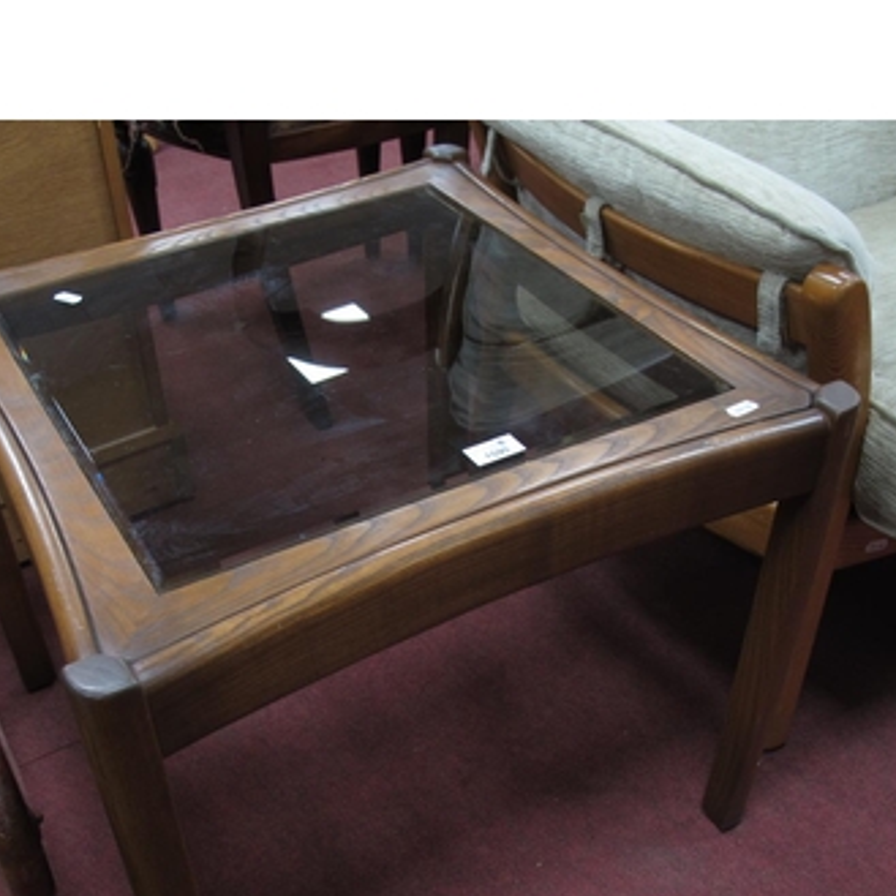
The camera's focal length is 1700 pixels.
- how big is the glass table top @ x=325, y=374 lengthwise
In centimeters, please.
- 56 centimeters
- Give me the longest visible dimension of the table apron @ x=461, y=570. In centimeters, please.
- 51 centimeters
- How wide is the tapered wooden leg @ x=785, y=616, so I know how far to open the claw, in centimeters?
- 5 centimeters
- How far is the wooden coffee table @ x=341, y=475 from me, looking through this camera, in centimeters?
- 130 centimeters
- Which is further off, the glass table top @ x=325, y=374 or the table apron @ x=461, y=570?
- the glass table top
